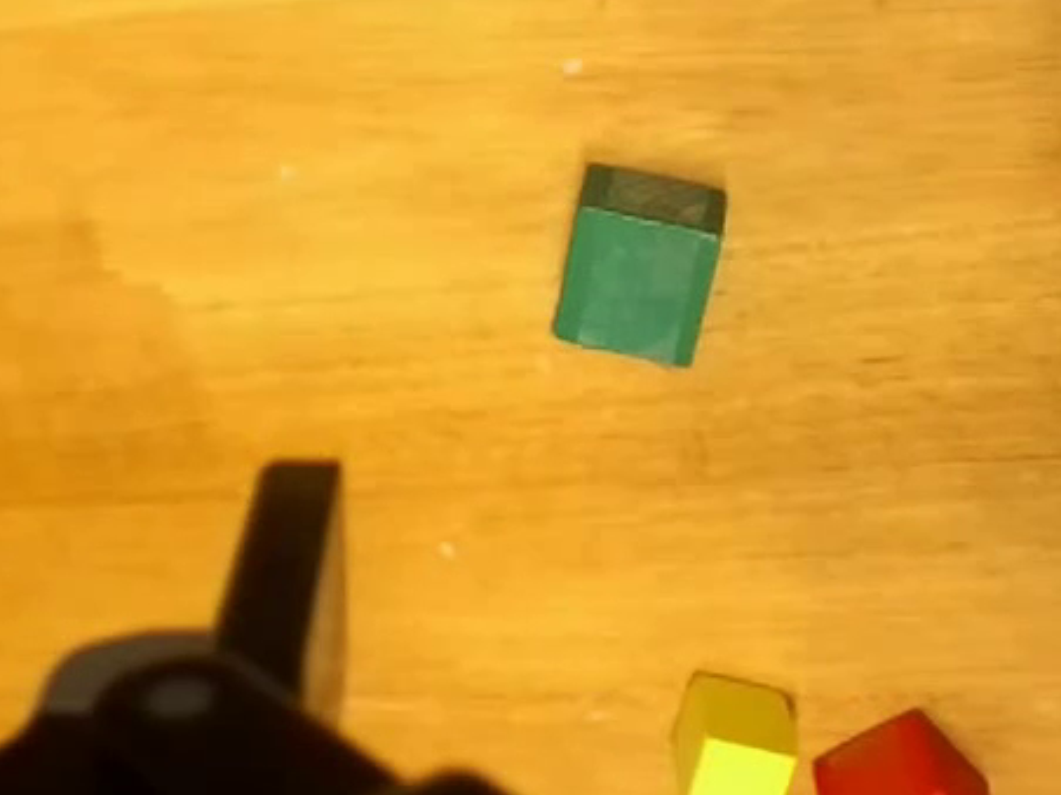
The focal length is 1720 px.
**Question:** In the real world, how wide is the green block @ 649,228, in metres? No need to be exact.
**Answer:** Looks like 0.04 metres.

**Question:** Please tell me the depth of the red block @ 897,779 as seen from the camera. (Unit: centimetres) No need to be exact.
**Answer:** About 51 centimetres from the camera.

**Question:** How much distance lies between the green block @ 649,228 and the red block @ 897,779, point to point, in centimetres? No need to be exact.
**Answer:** Just about 20 centimetres.

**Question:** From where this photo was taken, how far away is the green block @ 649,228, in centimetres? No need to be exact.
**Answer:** That's 43 centimetres.

